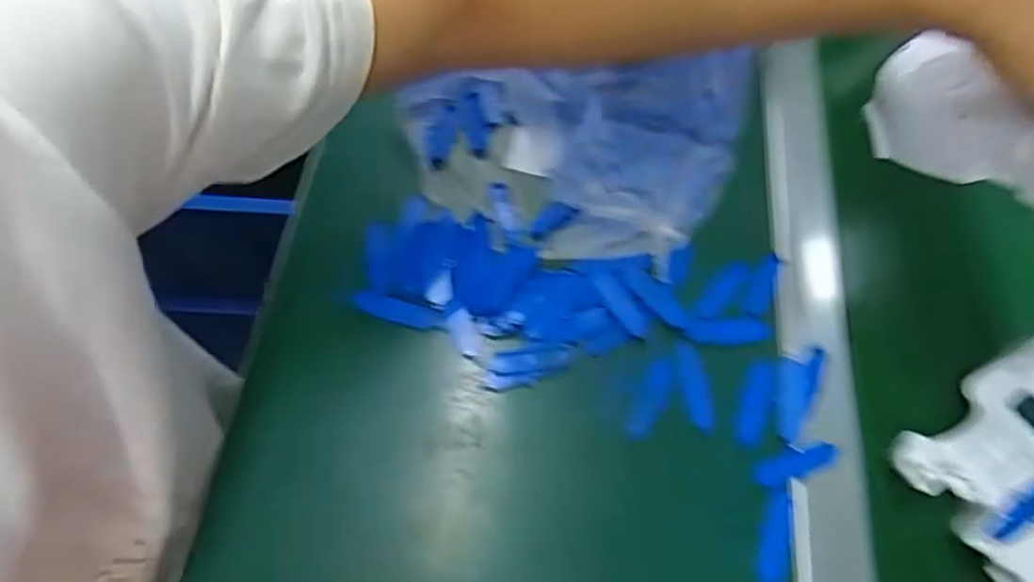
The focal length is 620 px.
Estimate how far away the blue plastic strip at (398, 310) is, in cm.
40.6
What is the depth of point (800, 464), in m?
0.374
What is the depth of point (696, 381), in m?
0.394
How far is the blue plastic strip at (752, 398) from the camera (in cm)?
39.1
